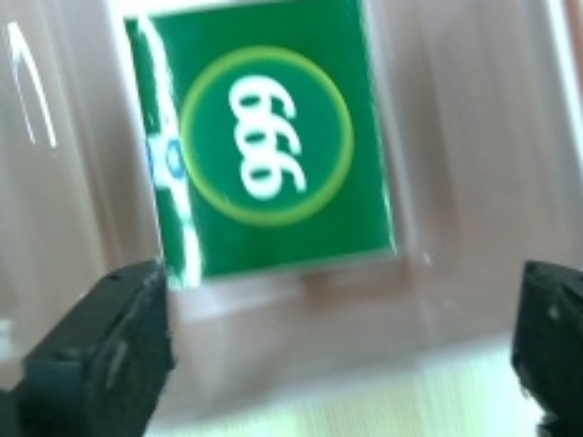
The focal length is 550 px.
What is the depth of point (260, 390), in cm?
25.9
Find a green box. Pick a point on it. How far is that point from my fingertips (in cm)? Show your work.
Where the fingertips would meet: pixel (336, 290), depth ~ 11.2 cm
Green box: pixel (255, 69), depth ~ 14.9 cm
Forward = object depth - fingertip depth = 14.9 - 11.2 = 3.7 cm
Right of the fingertips ~ -1.9 cm
Down from the fingertips ~ -5.8 cm
Straight-line distance = sqrt(forward**2 + right**2 + down**2) = sqrt(3.7**2 + (-1.9)**2 + (-5.8)**2) = 7.1 cm
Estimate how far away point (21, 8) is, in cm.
24.0
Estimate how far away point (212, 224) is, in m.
0.151
